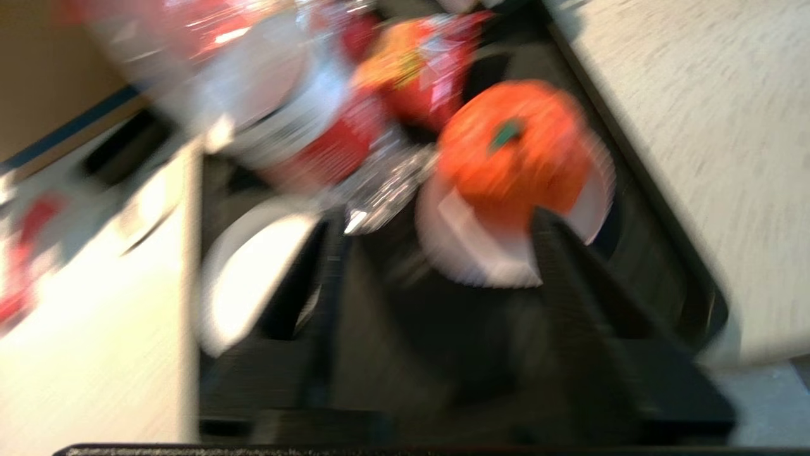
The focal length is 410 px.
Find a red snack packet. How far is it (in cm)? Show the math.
Location: (414, 70)
Endpoints: (378, 43), (466, 73)
Apparent size = √((466 - 378)² + (73 - 43)²) = 93 px
Real size ≈ 7.0 cm
Depth = focal length × real size / apparent size = 410 × 7.0 / 93 = 30.9 cm
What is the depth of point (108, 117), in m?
0.473
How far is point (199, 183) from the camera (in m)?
0.387
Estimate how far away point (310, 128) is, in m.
0.199
